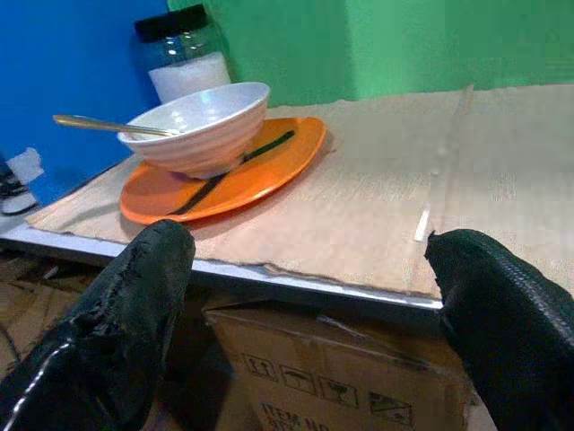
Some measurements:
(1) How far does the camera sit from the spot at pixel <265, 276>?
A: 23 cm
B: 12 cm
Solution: A: 23 cm
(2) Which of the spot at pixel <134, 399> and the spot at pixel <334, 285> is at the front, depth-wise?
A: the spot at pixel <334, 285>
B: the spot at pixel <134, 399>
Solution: B: the spot at pixel <134, 399>
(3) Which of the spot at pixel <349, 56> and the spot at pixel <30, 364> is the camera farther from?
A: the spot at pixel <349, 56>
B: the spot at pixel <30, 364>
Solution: A: the spot at pixel <349, 56>
